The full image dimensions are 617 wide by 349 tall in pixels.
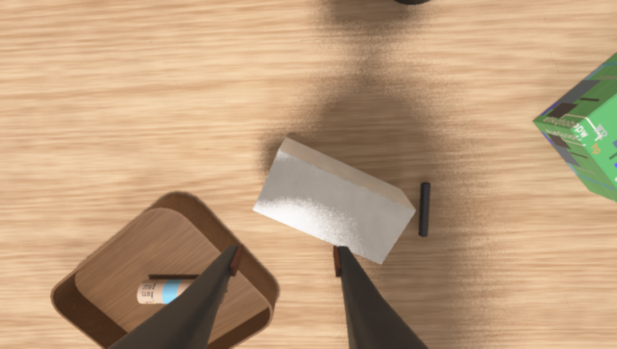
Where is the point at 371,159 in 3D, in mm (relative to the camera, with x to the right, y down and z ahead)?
(45, -11, 207)

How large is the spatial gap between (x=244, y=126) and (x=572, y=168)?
0.229 m

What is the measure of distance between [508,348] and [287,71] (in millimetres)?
301

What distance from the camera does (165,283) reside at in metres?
0.233

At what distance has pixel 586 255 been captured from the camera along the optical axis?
0.225 metres

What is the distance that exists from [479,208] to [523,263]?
64mm

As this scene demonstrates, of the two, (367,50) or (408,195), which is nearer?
(367,50)

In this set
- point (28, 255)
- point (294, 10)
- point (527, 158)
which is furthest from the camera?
point (28, 255)

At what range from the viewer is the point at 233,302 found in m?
0.249

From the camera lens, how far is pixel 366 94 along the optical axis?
193 mm

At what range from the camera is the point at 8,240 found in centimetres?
24.1

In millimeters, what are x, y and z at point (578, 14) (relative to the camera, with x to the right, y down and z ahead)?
(162, -96, 174)

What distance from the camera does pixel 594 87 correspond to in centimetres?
17.2

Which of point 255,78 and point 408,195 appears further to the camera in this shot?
point 408,195

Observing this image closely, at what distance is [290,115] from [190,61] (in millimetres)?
74

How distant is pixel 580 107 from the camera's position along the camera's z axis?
170mm

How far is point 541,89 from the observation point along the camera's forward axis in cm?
18.8
